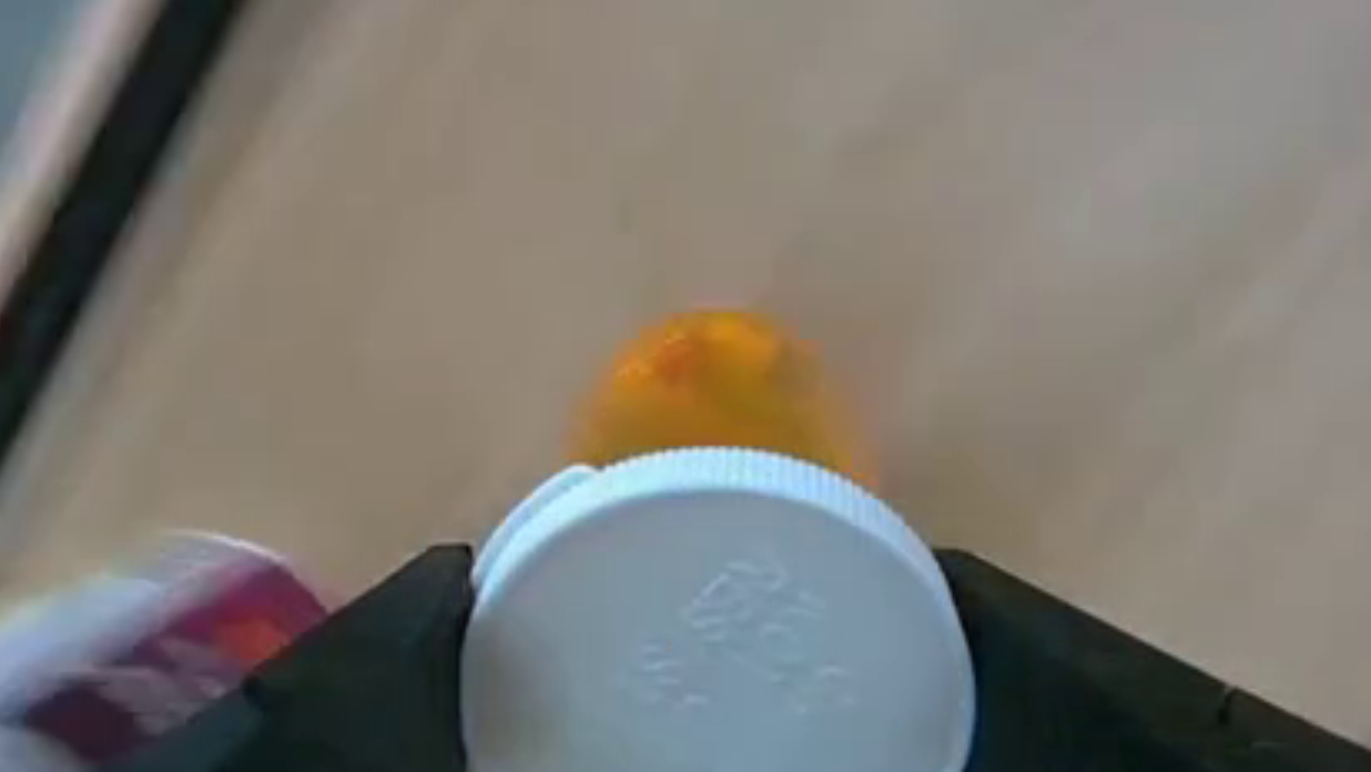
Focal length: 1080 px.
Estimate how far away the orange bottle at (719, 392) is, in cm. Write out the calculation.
Real span ≈ 3.9 cm
Opposite edges: (592, 382), (844, 402)
Span in the image = √((844 − 592)² + (402 − 382)²) = 253 px
Depth = focal length × real span ÷ span in the image = 1080 × 3.9 ÷ 253 = 16.6 cm
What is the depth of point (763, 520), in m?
0.088
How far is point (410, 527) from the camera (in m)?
0.174
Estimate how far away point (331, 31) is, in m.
0.166
